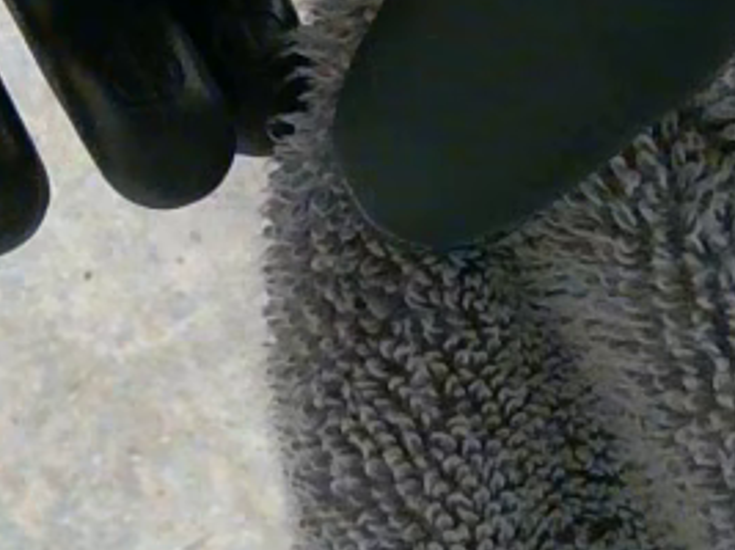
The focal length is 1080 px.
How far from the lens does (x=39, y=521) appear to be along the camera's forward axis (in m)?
0.630

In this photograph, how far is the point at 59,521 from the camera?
0.633 metres

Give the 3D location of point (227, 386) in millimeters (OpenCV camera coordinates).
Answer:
(-87, 68, 663)

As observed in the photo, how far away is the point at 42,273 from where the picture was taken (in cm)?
63.7

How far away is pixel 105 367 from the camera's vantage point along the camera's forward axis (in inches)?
25.37

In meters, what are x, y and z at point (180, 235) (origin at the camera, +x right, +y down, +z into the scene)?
(-0.116, -0.025, 0.660)

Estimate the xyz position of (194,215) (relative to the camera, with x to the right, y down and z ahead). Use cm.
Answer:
(-10.8, -3.7, 66.3)

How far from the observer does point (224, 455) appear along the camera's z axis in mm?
660

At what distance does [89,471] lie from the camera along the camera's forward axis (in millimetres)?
639

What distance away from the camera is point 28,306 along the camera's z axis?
63.4 centimetres

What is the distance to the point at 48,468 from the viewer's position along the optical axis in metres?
0.633

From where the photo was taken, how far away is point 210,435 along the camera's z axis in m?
0.659
